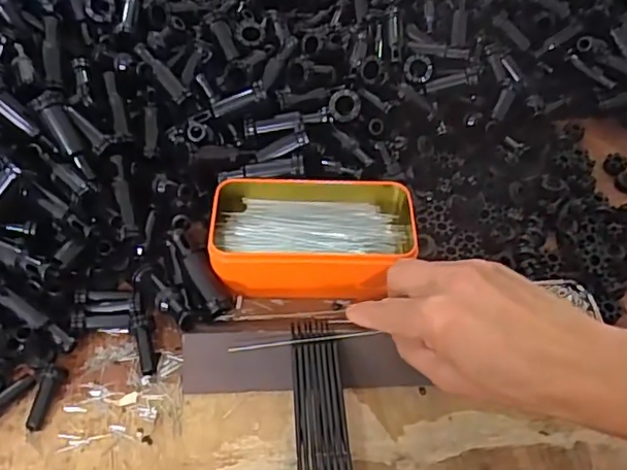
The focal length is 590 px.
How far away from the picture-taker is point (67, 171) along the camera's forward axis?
416mm

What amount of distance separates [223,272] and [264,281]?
30 millimetres

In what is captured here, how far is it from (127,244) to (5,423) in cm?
14.0

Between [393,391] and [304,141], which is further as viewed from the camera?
[304,141]

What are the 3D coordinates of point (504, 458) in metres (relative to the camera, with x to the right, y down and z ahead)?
(0.118, 0.138, 0.366)

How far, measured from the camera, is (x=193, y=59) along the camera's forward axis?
491 mm

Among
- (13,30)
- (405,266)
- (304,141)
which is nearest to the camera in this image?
(405,266)

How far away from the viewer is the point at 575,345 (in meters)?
0.298

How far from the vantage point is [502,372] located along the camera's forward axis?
0.304 m

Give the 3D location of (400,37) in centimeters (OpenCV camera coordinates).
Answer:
(7.8, -17.6, 53.0)

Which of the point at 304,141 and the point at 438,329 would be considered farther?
the point at 304,141

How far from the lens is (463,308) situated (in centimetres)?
30.5

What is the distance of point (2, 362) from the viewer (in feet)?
1.227

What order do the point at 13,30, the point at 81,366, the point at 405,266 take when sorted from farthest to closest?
the point at 13,30 > the point at 81,366 > the point at 405,266

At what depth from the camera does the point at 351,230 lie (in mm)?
448

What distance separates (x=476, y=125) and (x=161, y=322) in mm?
309

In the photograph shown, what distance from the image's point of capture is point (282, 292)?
0.427m

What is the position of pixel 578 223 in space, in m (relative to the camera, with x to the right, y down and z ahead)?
(0.211, -0.009, 0.473)

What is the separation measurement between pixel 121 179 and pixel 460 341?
266 mm

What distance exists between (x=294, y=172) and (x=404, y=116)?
12.2 cm

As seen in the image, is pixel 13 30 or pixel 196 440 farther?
pixel 13 30

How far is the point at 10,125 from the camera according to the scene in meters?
0.427

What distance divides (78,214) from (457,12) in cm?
39.7
